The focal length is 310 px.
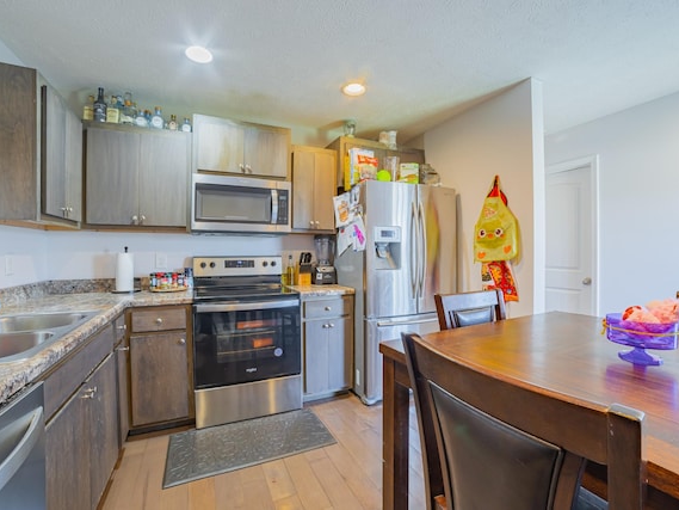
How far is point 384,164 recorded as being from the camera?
9.64 feet

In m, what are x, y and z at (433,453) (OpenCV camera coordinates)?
(0.25, 0.52, 0.83)

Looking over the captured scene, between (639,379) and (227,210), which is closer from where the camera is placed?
(639,379)

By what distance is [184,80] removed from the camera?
2168mm

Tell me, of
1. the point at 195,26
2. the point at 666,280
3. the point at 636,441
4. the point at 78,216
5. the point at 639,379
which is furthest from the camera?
the point at 666,280

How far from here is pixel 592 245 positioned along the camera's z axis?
290 centimetres

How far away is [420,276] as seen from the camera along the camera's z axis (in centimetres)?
257

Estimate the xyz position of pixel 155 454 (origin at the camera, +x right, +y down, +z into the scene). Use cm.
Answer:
(-108, 117, 185)

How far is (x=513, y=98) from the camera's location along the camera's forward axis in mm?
2322

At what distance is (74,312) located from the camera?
1.55 m

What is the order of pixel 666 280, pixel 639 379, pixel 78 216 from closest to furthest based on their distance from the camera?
pixel 639 379
pixel 78 216
pixel 666 280

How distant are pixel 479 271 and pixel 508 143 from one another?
101cm

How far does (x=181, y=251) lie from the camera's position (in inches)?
104

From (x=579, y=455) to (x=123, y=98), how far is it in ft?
10.1

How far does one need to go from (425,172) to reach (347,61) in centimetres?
134

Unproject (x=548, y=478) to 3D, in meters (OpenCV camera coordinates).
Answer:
(0.33, 0.35, 0.50)

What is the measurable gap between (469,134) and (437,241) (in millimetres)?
963

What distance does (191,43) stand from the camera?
178 cm

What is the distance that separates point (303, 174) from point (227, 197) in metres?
0.68

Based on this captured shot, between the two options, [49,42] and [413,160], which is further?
[413,160]

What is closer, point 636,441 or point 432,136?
point 636,441

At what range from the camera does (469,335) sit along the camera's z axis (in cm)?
128

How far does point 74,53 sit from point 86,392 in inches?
75.9
